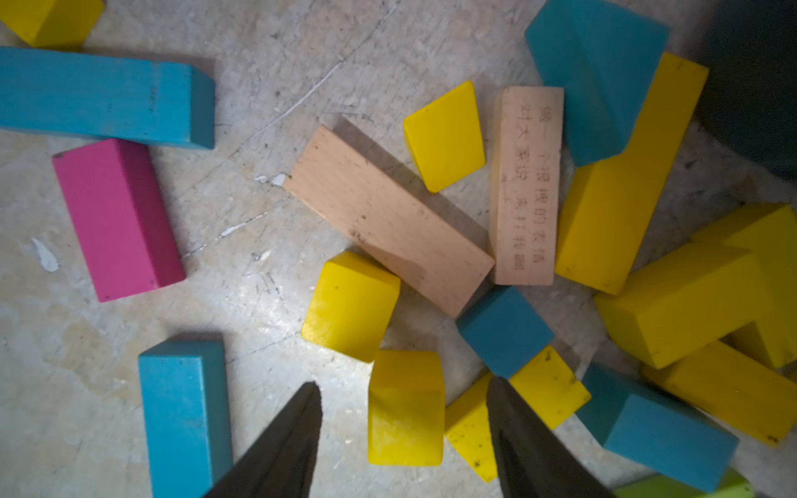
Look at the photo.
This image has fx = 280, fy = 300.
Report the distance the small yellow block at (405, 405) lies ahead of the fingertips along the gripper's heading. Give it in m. 0.008 m
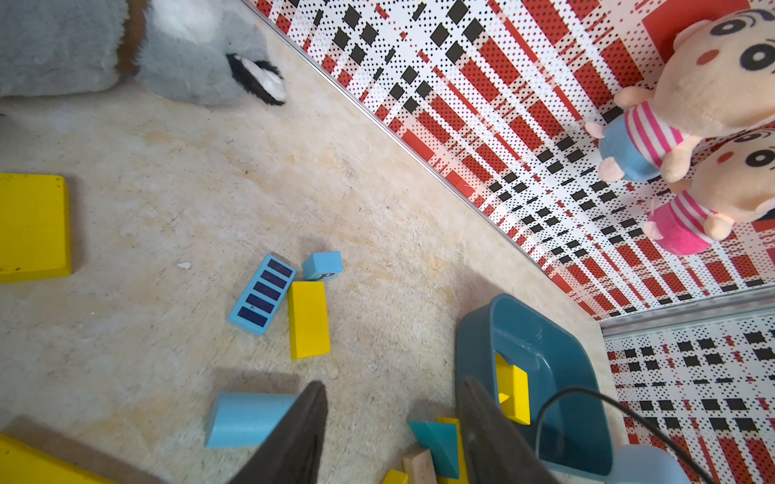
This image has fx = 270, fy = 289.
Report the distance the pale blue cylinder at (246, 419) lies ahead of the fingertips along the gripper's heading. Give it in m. 0.044 m
